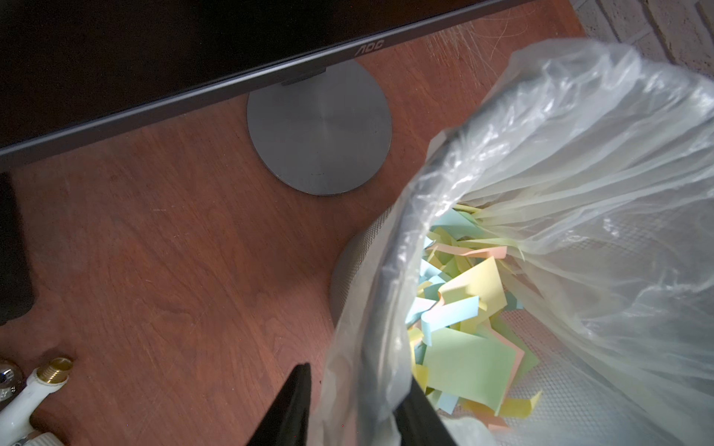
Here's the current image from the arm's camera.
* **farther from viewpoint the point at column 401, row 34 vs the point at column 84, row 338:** The point at column 84, row 338.
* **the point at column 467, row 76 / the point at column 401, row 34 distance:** 11.7 in.
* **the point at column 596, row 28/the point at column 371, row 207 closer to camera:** The point at column 371, row 207.
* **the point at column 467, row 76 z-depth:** 15.9 in.
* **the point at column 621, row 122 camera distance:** 4.2 in.
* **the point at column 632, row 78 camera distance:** 3.7 in.
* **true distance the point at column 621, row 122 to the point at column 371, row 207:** 10.0 in.
